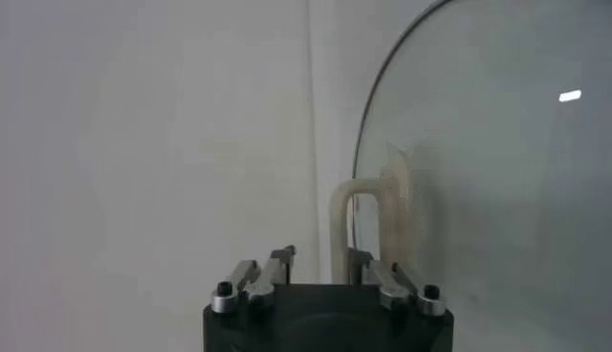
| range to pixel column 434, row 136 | 207 mm |
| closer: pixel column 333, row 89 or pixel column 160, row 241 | Pixel column 333, row 89 |
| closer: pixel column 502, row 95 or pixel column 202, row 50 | Pixel column 502, row 95 |
